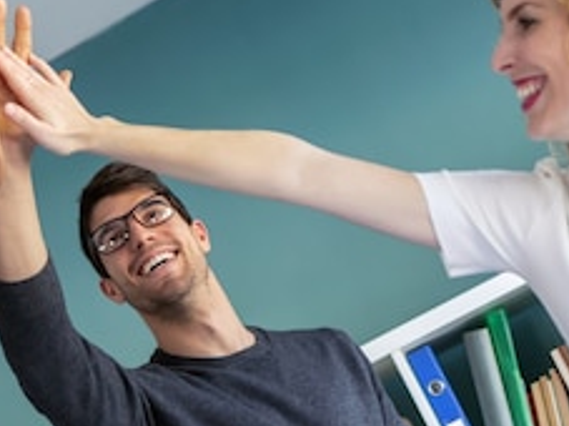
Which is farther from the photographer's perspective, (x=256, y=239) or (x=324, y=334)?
(x=256, y=239)

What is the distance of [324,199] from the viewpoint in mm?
1477

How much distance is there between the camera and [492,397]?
2.93 meters

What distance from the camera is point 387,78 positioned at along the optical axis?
3442mm

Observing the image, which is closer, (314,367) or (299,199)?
(299,199)

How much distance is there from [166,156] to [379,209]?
252 millimetres

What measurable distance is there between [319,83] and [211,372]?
1.57m

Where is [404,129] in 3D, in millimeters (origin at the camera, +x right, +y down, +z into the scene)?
(302, -211, 3401)

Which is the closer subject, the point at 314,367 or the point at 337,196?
the point at 337,196

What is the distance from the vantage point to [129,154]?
5.10 feet

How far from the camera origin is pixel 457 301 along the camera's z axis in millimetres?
2907

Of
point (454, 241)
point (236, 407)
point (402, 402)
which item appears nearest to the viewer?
point (454, 241)

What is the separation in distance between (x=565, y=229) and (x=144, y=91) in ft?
7.48

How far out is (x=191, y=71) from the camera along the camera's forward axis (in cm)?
355

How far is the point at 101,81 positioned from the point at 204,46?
30 centimetres

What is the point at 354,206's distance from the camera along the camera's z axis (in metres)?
1.48

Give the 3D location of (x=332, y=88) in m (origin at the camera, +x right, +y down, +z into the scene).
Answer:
(0.12, -0.32, 3.47)

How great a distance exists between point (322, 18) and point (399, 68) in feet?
0.83

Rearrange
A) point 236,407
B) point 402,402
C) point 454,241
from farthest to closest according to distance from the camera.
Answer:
point 402,402
point 236,407
point 454,241

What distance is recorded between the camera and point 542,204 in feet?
4.75

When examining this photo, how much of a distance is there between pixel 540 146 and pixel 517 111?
111mm

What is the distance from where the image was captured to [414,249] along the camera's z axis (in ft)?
11.0

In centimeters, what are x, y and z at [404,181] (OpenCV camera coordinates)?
(13, -3, 149)
